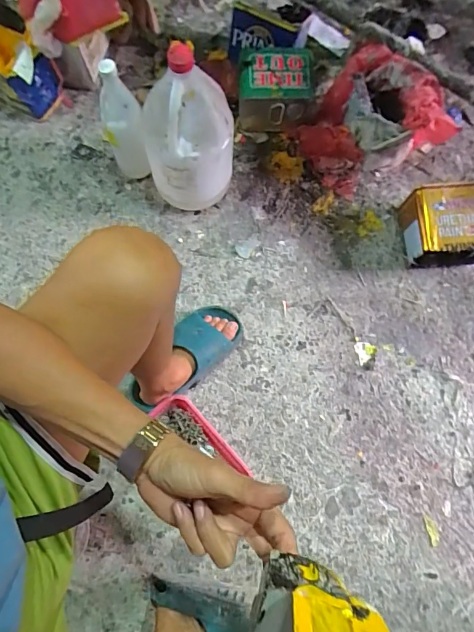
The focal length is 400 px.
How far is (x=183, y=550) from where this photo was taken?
0.72 meters

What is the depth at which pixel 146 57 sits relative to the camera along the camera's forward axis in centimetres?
97.7

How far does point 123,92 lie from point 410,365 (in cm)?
76.6

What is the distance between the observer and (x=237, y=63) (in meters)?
0.97

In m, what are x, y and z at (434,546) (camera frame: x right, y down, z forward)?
(0.366, 0.429, 0.736)

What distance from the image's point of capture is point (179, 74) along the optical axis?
656 millimetres

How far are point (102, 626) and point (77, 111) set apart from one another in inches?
42.98

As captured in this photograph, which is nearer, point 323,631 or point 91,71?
point 323,631

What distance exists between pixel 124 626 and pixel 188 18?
4.485 ft

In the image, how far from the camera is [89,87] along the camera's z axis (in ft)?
3.25

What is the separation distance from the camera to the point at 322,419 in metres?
0.80

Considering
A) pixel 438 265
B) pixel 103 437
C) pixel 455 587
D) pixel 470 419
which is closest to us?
pixel 103 437

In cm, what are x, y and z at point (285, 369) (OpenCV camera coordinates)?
(9.9, 11.1, 82.4)

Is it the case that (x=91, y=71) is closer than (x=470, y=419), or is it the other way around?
(x=470, y=419)

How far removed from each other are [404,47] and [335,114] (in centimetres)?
17.5

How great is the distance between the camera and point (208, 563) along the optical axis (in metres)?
0.71

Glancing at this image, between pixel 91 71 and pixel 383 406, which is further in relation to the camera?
pixel 91 71

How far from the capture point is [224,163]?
0.77 metres

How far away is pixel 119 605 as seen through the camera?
0.69 metres

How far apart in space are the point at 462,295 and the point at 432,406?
259 millimetres

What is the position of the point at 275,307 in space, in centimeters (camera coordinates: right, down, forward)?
(8.2, -1.8, 86.0)

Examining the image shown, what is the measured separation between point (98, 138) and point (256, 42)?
43.1cm

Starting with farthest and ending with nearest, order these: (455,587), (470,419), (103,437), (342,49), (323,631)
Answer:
(342,49)
(470,419)
(455,587)
(103,437)
(323,631)
